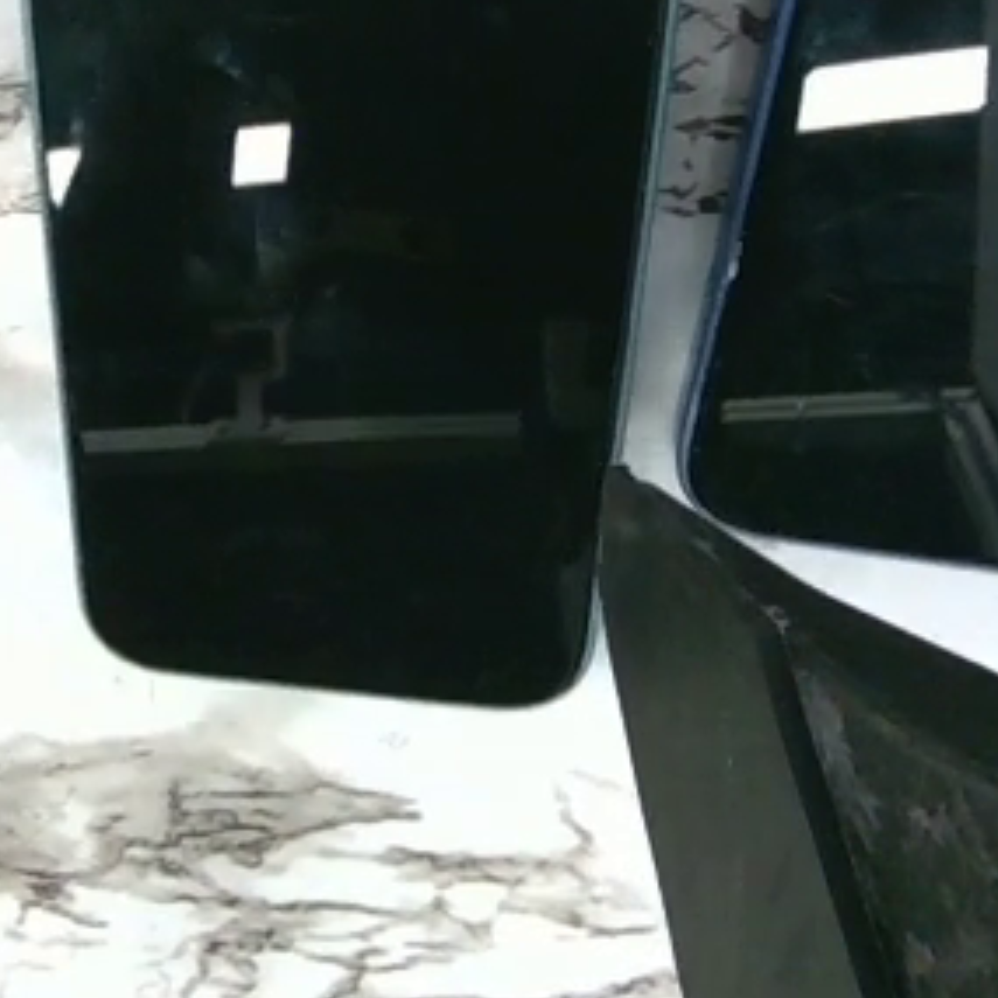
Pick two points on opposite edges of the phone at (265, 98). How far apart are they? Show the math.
Physical size ≈ 7.0 cm
Edges: (36, 98), (660, 98)
Apparent size = 660 - 36 = 624 px
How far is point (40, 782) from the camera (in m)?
0.22
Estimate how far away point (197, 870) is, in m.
0.23
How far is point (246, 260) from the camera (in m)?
0.17
